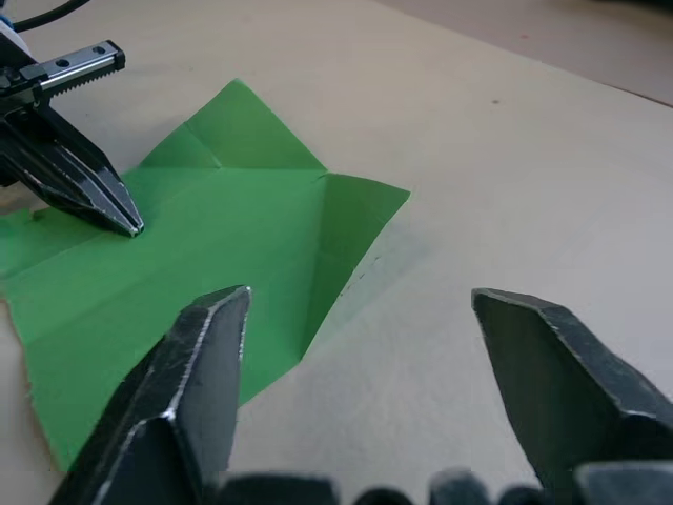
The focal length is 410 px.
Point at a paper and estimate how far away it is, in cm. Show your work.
Pixel: (210, 241)
Opposite edges: (27, 364), (350, 177)
Size in pixels = sqrt((350 - 27)^2 + (364 - 177)^2) = 373 px
Physical size: about 15.0 cm
Distance from the camera = focal length * physical size / size in pixels = 410 * 15.0 / 373 = 16.5 cm
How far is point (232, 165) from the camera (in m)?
0.214
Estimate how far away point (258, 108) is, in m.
0.219
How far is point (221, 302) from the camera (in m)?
0.085
